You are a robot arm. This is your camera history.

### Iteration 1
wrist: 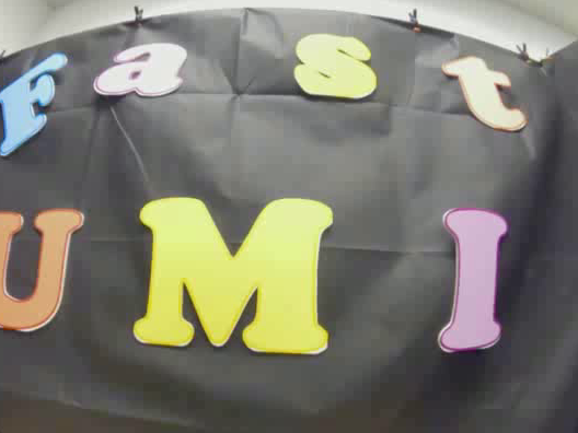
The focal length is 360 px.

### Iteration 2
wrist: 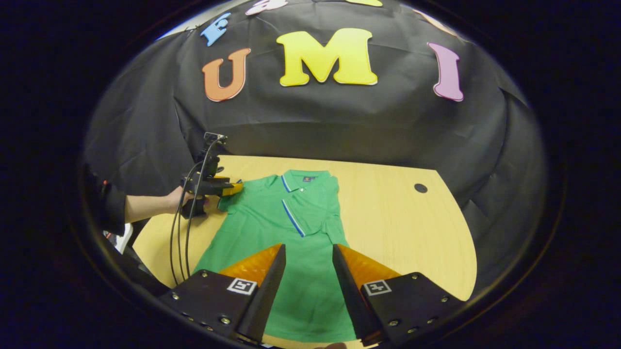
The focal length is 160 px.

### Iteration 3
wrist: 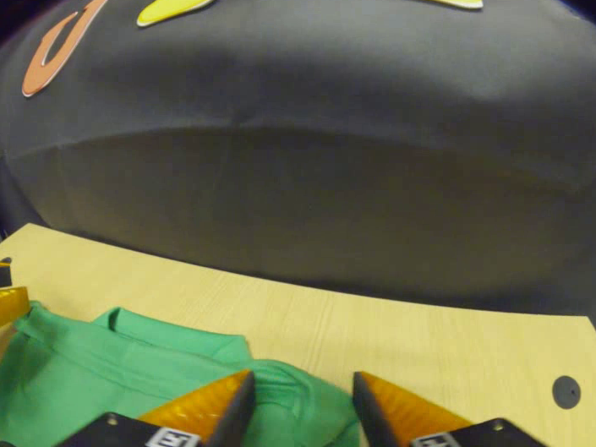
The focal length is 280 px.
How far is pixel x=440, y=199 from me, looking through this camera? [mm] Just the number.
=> 207
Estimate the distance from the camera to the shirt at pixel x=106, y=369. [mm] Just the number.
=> 149
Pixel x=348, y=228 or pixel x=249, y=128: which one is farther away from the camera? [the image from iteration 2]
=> pixel x=249, y=128
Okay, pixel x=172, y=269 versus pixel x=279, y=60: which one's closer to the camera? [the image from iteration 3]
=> pixel x=279, y=60
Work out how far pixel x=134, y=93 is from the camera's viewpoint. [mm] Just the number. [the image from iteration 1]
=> 735
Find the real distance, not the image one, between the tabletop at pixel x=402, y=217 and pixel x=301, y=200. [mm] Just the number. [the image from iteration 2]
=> 297
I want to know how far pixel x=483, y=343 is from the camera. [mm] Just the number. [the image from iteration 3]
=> 197
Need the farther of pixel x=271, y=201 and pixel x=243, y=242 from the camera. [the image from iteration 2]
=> pixel x=271, y=201
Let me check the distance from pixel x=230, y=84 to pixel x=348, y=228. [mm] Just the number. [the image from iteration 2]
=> 780
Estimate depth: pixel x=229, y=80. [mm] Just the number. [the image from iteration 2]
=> 483
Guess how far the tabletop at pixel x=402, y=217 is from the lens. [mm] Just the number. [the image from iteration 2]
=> 363
